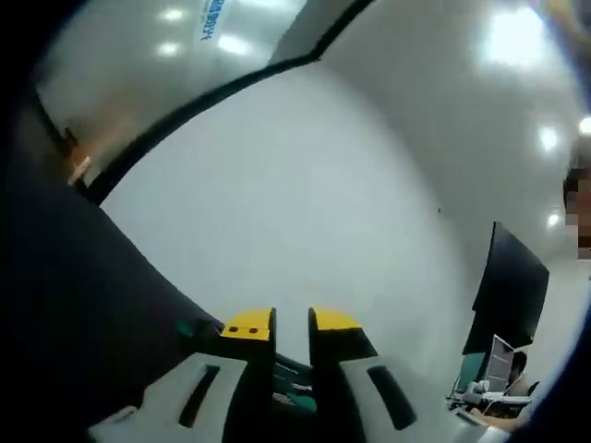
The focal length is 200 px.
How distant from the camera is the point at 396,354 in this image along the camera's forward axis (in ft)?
2.983

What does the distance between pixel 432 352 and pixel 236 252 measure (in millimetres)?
1838

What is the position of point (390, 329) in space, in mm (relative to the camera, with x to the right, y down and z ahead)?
(520, 619, 908)

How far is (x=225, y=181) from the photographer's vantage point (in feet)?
2.131

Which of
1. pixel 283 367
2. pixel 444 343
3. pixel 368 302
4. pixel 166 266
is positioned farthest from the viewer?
pixel 444 343

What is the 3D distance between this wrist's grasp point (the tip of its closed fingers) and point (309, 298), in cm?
64.9

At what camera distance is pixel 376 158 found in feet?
3.691

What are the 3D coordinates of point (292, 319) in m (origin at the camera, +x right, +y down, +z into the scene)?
(-0.026, 0.371, 0.668)

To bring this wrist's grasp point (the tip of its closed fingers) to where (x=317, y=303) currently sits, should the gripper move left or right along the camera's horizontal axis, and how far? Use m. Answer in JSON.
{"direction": "right", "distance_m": 0.074}

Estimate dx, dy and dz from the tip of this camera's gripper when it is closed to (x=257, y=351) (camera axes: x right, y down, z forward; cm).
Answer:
(-1.3, -0.2, -6.4)

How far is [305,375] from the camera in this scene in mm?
355

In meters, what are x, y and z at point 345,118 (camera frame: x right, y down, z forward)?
(0.288, -0.632, 1.069)

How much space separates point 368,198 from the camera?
3.277ft

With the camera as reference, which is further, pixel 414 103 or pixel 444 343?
pixel 444 343

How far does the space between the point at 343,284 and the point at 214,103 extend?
97.2 cm

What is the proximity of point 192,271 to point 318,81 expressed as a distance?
4.170ft

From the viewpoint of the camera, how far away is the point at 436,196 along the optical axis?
152.8 centimetres

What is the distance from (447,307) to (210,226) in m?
2.047

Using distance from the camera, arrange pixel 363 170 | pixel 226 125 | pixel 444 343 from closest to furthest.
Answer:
pixel 226 125
pixel 363 170
pixel 444 343

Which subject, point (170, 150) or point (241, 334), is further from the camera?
point (170, 150)

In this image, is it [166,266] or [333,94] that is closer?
[166,266]

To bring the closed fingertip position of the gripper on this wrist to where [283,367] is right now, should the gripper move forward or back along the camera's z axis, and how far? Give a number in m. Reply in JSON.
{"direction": "forward", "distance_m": 0.204}

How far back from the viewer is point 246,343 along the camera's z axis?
0.065 m

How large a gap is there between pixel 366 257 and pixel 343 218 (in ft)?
0.748

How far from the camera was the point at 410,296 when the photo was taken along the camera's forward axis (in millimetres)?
1043

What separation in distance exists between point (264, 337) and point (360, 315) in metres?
0.906

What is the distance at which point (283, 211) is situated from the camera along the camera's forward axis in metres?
0.740
